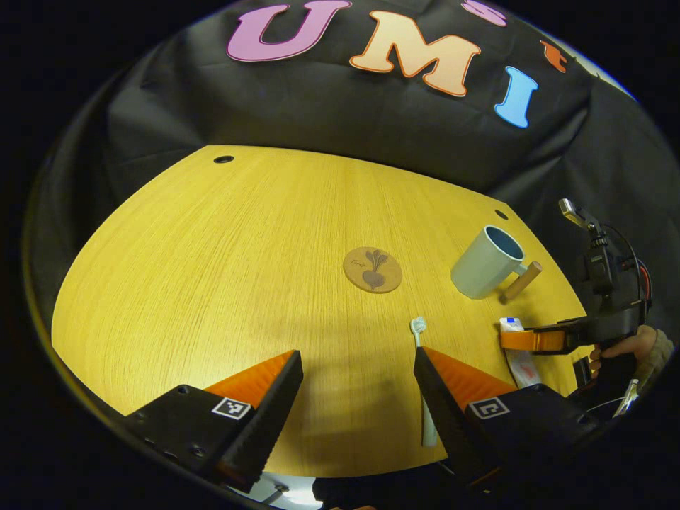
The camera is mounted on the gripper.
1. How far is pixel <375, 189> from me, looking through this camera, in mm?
506 millimeters, roughly.
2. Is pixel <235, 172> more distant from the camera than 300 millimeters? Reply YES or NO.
YES
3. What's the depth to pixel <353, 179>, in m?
Close to 0.522 meters.
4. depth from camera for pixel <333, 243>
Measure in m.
It's roughly 0.330 meters from the lens.
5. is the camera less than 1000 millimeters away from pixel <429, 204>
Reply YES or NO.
YES
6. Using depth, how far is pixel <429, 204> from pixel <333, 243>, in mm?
About 309 millimeters apart.
